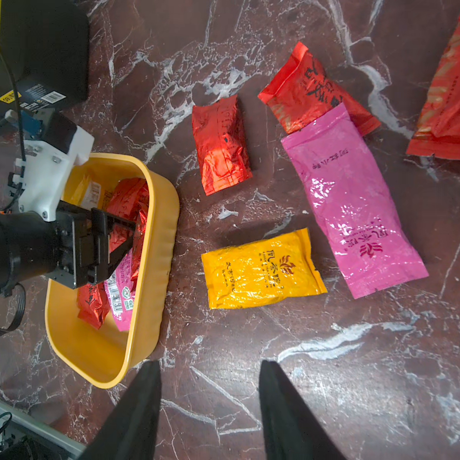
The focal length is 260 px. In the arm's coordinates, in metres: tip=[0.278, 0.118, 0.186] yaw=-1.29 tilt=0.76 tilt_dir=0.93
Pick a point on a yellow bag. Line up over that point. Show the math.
Yellow bag: at (257, 273)
Going straight down, the gripper lands at: (301, 303)
Error right in the image ≈ -0.032 m
Error up in the image ≈ 0.027 m
Image right, in the arm's axes = (cos(yaw), sin(yaw)) = (cos(-1.29), sin(-1.29)) = (0.277, -0.961)
Image up, in the arm's axes = (-sin(yaw), cos(yaw)) = (0.961, 0.277)
Move = error right × image right + error up × image up = -0.032 × (0.277, -0.961) + 0.027 × (0.961, 0.277) = (0.017, 0.038) m
Goal = tip + move = (0.278, 0.118) + (0.017, 0.038) = (0.295, 0.156) m
Distance to move = √(0.017² + 0.038²) = 0.042 m
Already lined up (within 0.02 m)? 0.042 ≥ 0.02, so no
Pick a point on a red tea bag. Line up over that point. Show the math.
Red tea bag: at (216, 120)
Going straight down, the gripper lands at: (301, 303)
Error right in the image ≈ -0.074 m
Error up in the image ≈ 0.175 m
Image right, in the arm's axes = (cos(yaw), sin(yaw)) = (cos(-1.29), sin(-1.29)) = (0.277, -0.961)
Image up, in the arm's axes = (-sin(yaw), cos(yaw)) = (0.961, 0.277)
Move = error right × image right + error up × image up = -0.074 × (0.277, -0.961) + 0.175 × (0.961, 0.277) = (0.148, 0.120) m
Goal = tip + move = (0.278, 0.118) + (0.148, 0.120) = (0.426, 0.238) m
Distance to move = √(0.148² + 0.120²) = 0.191 m
Already lined up (within 0.02 m)? 0.191 ≥ 0.02, so no
